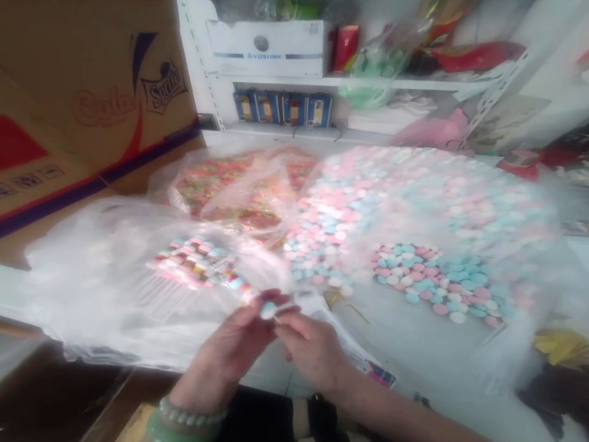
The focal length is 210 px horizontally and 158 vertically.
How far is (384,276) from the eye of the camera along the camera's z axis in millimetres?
450

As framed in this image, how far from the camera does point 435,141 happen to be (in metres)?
0.742

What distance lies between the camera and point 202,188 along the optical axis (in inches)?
24.18

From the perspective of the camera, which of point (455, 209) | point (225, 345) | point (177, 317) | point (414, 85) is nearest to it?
point (225, 345)

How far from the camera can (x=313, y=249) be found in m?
0.476

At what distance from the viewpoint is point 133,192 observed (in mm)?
599

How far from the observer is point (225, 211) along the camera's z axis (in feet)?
2.037

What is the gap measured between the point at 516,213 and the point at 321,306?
1.577ft

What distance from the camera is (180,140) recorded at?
69.4cm

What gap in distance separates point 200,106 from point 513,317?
6.266 feet

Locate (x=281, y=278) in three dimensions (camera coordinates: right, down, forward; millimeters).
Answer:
(-29, 167, 454)

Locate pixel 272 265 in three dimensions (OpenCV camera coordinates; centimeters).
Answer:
(-4.9, 13.5, 46.7)

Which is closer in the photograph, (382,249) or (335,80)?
(382,249)

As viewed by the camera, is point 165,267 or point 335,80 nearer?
point 165,267

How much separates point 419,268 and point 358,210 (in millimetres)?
219

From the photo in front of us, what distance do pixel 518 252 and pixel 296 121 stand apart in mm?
1205

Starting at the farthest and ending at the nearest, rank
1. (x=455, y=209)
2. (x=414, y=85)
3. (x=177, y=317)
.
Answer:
(x=414, y=85) > (x=455, y=209) > (x=177, y=317)

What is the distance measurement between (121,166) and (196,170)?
7.12 inches

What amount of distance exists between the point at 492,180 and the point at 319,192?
390 millimetres

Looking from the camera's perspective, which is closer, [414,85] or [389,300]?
[389,300]

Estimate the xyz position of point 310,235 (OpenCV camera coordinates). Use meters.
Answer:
(0.039, 0.046, 0.492)

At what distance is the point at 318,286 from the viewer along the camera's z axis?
442mm

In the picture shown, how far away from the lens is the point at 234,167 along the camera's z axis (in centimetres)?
63.3
